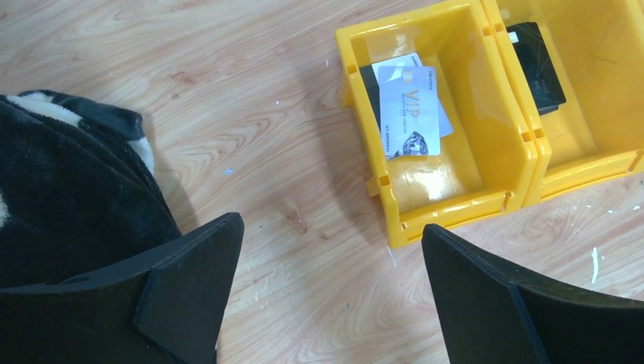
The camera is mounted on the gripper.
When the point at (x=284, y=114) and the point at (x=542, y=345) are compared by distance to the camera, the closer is the point at (x=542, y=345).
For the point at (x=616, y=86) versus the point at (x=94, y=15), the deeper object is the point at (x=94, y=15).
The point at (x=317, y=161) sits 32.0 cm from the camera.
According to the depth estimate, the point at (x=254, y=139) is 32.2 cm from the camera.
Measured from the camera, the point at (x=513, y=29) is 30.9 cm away.
